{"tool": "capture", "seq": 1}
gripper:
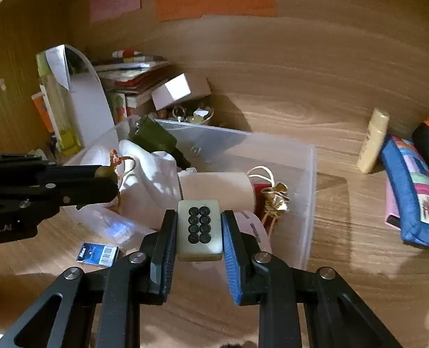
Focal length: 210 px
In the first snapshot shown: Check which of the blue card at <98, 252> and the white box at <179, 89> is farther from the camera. white box
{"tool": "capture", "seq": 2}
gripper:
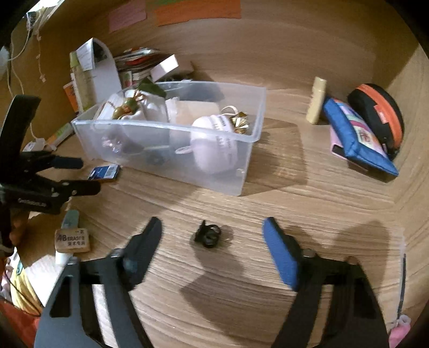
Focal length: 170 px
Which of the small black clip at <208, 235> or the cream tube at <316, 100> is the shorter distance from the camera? small black clip
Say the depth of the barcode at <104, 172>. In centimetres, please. 19.2
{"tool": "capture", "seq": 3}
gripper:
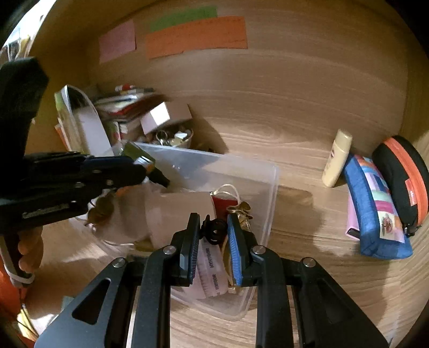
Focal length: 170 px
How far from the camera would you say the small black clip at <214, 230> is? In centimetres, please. 11.3
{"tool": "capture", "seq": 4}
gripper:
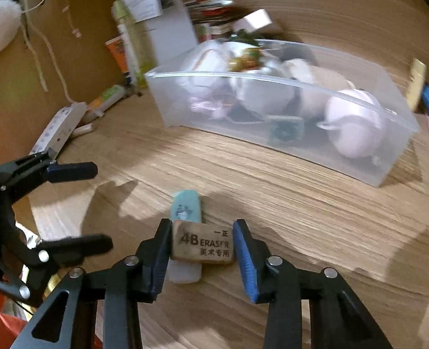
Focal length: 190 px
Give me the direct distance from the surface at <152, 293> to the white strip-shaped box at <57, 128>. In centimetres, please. 34.2
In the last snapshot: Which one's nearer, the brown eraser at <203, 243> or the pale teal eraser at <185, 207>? brown eraser
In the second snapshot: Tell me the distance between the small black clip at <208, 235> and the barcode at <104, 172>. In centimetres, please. 16.5
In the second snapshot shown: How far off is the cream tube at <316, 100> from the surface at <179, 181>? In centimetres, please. 29.2
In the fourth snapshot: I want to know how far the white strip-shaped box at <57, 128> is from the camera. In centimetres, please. 24.6
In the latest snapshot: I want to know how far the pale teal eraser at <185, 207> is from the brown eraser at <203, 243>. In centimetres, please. 3.4
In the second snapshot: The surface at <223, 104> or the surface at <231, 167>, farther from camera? surface at <223, 104>
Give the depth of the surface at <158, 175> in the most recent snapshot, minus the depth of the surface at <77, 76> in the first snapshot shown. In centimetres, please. -9.5
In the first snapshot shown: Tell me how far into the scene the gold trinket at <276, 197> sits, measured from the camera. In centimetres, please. 21.5
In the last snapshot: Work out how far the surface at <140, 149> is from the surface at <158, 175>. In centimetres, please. 5.7
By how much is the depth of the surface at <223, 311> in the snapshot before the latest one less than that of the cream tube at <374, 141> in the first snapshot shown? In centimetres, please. 17.0
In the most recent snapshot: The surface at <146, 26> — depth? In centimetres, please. 28.3
